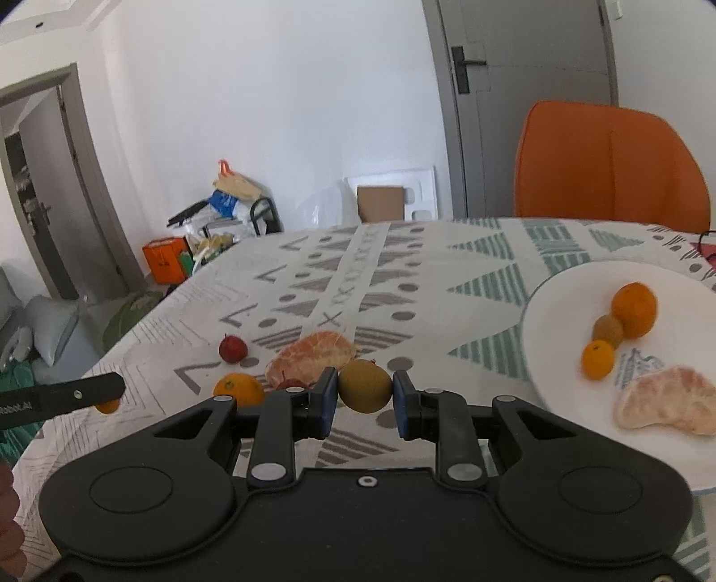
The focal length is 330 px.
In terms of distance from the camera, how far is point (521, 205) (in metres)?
0.539

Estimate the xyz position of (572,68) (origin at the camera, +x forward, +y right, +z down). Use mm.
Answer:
(1026, 915, -1030)

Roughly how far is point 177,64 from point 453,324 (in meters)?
2.214

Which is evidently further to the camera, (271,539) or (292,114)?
(292,114)

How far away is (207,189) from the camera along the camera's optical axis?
189.1 cm

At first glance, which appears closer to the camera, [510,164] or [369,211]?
[510,164]

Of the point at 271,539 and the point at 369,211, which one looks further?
the point at 369,211

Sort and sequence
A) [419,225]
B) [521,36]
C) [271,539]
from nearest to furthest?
[271,539]
[419,225]
[521,36]

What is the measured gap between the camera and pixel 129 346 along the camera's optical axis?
32.2 cm

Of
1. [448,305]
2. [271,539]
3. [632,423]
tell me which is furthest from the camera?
[448,305]

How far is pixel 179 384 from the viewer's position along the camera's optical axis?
254mm

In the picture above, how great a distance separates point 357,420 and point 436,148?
151.3cm

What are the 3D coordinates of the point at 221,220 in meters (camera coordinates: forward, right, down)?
(1.737, -0.833, -0.437)

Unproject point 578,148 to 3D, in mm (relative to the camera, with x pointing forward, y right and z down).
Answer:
(516, 413, -294)

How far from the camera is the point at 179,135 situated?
5.578 ft

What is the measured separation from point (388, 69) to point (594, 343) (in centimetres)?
155.0

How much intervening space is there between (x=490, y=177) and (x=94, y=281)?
3.146m

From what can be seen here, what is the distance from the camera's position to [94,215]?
193.0 cm

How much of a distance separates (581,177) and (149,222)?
2.724m

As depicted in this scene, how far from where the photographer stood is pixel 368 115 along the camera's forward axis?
1.441 m

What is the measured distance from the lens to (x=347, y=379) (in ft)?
0.417

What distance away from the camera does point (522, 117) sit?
1.247m

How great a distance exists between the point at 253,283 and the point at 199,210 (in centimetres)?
171.7
